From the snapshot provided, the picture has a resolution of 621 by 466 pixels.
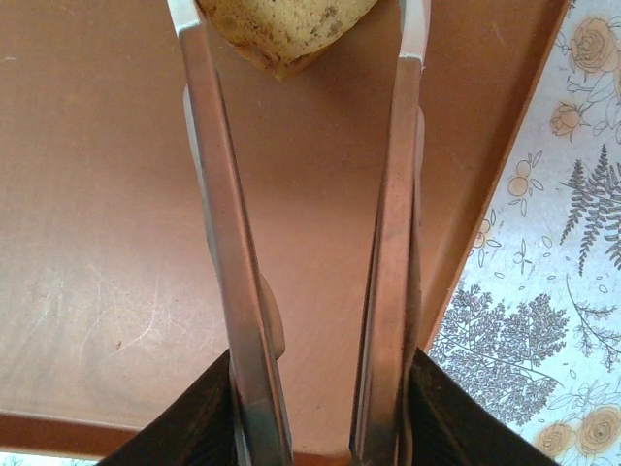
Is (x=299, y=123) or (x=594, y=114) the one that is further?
(x=594, y=114)

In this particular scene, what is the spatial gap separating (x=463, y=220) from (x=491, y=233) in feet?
0.088

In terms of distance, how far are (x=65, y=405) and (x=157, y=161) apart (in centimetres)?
11.8

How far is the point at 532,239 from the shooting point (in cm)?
21.6

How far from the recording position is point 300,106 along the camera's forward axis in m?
0.165

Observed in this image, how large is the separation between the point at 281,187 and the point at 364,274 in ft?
0.198

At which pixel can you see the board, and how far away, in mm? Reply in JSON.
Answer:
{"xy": [97, 243], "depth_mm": 158}

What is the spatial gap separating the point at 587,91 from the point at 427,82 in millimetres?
101

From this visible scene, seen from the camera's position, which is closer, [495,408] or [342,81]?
[342,81]

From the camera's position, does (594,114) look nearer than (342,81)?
No

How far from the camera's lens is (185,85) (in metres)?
0.152

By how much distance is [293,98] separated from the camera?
164mm

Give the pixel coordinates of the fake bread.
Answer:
(281,29)

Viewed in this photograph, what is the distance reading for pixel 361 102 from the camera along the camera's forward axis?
171 millimetres

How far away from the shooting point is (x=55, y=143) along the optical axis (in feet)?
0.480

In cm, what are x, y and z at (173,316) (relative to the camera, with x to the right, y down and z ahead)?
(-6.4, 3.7, 17.2)

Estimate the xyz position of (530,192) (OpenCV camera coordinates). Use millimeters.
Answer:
(122, -24, 209)

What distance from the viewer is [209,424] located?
0.067 m

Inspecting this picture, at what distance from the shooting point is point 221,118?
0.085 m
